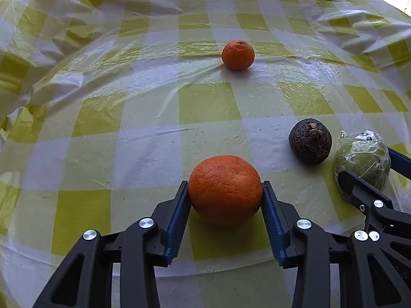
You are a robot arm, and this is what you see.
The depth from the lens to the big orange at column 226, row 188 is 0.097m.
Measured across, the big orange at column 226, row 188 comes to 0.040m.
